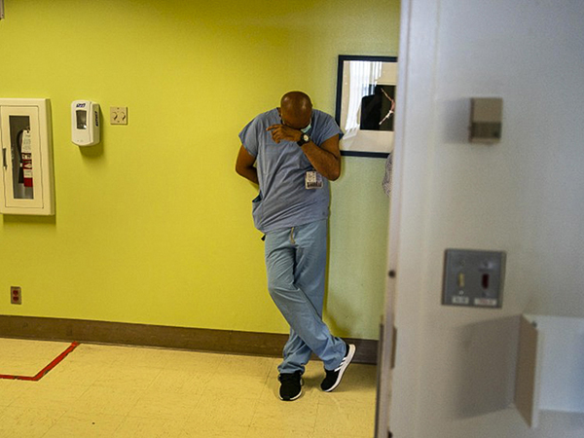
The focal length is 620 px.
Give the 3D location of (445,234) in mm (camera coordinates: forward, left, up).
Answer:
(1258, -309, -30)

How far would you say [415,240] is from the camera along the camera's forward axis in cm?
126

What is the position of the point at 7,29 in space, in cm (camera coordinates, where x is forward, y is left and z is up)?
(369, 171, 114)

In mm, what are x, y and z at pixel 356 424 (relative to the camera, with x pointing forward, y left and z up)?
(2974, -310, -986)

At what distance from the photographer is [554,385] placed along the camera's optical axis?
1.30 m

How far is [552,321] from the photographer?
1.29 metres

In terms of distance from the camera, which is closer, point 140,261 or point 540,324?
point 540,324

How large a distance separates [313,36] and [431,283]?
2.53 m

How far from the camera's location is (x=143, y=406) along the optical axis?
3079mm

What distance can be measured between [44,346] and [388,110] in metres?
2.55

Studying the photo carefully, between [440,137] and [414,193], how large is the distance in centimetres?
12

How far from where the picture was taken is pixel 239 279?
3.78 meters

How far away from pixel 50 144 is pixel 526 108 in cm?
319

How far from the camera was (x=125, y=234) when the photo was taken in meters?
3.82

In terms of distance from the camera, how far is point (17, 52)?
3705 mm

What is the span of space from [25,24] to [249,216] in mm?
1763

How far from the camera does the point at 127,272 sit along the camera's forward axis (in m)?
3.85

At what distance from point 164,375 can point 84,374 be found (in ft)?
1.47

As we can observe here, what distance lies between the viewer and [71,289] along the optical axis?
391 cm

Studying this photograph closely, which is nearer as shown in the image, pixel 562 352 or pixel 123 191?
pixel 562 352

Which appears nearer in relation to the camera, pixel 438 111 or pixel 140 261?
pixel 438 111
